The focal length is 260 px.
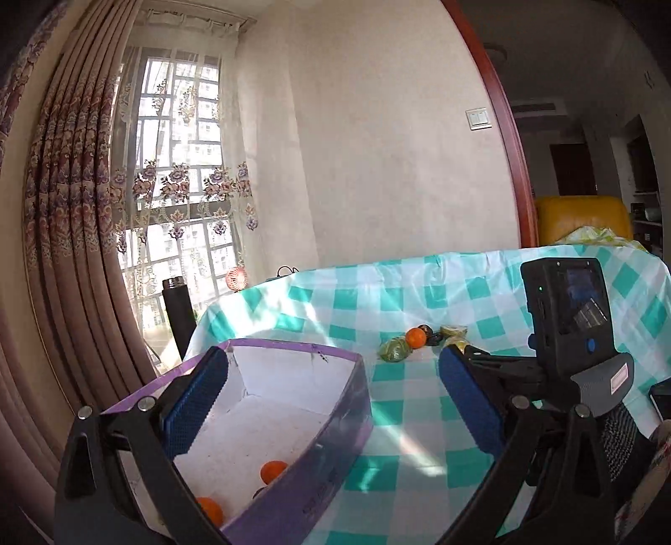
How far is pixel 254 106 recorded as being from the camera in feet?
3.665

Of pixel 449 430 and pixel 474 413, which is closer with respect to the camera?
pixel 474 413

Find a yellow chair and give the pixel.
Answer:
(583, 218)

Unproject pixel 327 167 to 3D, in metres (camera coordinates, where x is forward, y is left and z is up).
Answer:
(1.133, 0.035, 0.506)

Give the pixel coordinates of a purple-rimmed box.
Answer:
[302, 350]

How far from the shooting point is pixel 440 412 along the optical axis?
30.7 centimetres

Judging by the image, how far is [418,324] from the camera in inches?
22.38

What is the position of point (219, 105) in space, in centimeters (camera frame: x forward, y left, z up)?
(112.4, 65.6, 96.4)

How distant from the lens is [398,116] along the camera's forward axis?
3.086 ft

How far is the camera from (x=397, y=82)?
2.914 feet

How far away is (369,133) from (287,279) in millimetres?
807

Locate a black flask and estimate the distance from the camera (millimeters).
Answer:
[178,315], 500 millimeters

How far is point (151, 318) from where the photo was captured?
3.051 ft

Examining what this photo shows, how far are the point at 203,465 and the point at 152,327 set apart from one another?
0.921 metres

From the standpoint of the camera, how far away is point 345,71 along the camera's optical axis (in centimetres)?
100.7

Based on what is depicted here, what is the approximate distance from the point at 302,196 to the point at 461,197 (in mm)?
649

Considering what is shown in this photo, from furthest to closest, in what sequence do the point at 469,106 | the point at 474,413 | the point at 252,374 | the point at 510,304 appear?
the point at 469,106
the point at 510,304
the point at 252,374
the point at 474,413

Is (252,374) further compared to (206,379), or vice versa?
(252,374)

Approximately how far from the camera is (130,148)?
716mm

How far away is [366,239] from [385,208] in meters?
0.175
